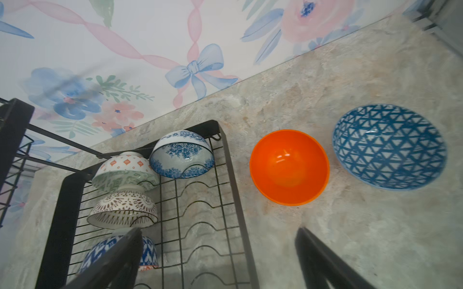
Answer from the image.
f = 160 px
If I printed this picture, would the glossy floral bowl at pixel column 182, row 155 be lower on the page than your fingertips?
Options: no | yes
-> no
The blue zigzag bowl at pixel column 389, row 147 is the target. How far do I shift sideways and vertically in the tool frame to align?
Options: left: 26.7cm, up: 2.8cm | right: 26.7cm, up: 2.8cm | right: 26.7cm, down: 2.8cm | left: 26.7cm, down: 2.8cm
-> right: 26.7cm, down: 2.8cm
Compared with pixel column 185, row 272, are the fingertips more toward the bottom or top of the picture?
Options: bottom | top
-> top
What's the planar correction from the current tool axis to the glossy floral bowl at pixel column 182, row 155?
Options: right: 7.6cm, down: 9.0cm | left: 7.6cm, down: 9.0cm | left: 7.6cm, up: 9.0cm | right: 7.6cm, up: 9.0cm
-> left: 7.6cm, down: 9.0cm
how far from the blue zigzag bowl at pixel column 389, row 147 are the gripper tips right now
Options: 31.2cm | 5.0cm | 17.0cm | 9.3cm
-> 31.2cm
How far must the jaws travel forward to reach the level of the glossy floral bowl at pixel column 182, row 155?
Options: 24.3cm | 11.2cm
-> 24.3cm
